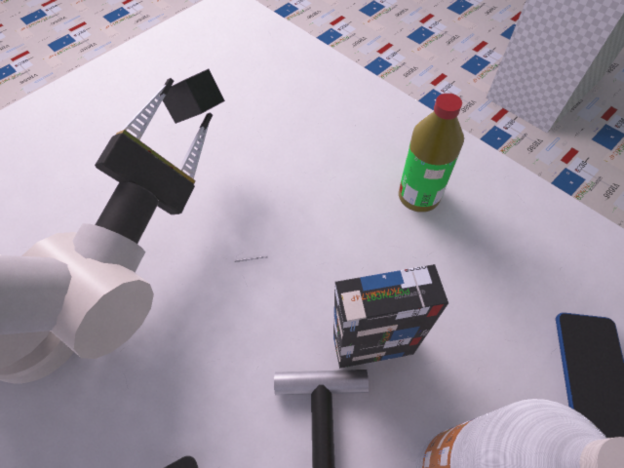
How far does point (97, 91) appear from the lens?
0.794 m

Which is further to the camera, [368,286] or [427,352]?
[427,352]

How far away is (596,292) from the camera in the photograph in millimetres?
561

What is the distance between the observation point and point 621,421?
18.75 inches

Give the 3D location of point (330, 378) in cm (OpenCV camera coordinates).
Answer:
(2.1, 16.9, 49.3)

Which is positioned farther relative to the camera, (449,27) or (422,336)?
(449,27)

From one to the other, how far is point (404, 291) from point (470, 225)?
0.955ft

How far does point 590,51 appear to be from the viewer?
4.724 feet

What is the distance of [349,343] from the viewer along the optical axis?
432 millimetres

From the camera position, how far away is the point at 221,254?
0.610 m

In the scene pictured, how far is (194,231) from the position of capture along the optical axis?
0.632 m

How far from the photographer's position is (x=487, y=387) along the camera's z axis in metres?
0.507

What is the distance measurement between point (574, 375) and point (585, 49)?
1.389m

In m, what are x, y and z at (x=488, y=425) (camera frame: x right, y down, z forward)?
(0.116, 0.126, 0.276)

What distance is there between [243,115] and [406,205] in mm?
332

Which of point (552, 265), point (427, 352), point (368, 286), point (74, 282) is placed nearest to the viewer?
point (368, 286)

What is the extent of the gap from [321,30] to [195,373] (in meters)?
2.043

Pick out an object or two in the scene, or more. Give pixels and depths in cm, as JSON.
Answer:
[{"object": "bottle", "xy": [432, 155], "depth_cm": 52.5}, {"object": "hammer", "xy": [322, 403], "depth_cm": 48.1}, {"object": "phone", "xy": [593, 370], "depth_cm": 50.5}, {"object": "box", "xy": [385, 314], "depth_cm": 36.9}]
